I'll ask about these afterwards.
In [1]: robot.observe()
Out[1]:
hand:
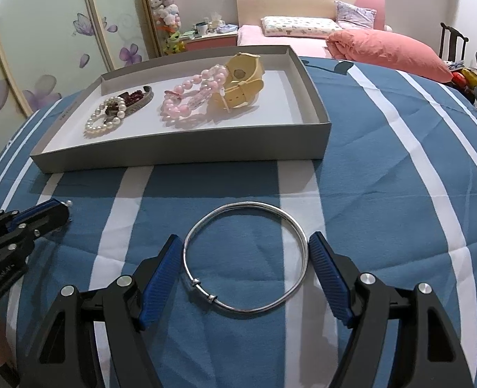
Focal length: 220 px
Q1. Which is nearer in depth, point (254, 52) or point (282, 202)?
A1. When point (254, 52) and point (282, 202) are compared by distance to the camera, the closer is point (282, 202).

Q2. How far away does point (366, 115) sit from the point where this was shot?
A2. The z-distance from the camera to point (366, 115) is 19.1 centimeters.

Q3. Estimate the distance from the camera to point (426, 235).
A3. The depth of point (426, 235) is 10.9 centimeters.

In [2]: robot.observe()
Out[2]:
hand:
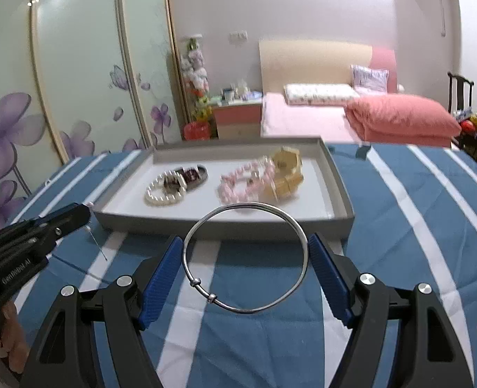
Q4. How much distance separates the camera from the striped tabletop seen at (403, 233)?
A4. From where the picture was taken, the striped tabletop seen at (403, 233) is about 19.6 centimeters away.

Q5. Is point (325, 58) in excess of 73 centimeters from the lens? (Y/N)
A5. Y

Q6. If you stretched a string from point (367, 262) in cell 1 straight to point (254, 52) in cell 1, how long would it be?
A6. From point (367, 262) in cell 1 to point (254, 52) in cell 1 it is 29.6 centimeters.

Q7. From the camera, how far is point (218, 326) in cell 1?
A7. In camera coordinates, point (218, 326) in cell 1 has a depth of 10.0 centimeters.

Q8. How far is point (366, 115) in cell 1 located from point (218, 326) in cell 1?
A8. The 3D distance between point (366, 115) in cell 1 and point (218, 326) in cell 1 comes to 23.4 centimeters.

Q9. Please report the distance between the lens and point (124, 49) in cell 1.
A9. The image puts point (124, 49) in cell 1 at a depth of 126.1 centimeters.

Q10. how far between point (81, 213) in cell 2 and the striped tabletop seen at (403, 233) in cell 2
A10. Measured point to point, point (81, 213) in cell 2 and the striped tabletop seen at (403, 233) in cell 2 are 33.2 centimeters apart.

